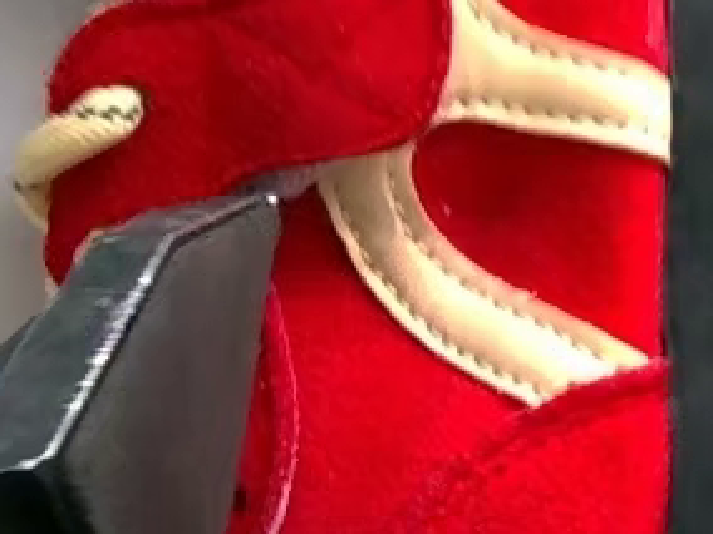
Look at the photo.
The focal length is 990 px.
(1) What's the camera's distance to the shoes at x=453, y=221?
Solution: 0.108 m, roughly.
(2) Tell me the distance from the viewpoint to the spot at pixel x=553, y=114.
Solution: Somewhere near 0.117 m.
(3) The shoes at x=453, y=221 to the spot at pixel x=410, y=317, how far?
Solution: It's about 0.012 m.
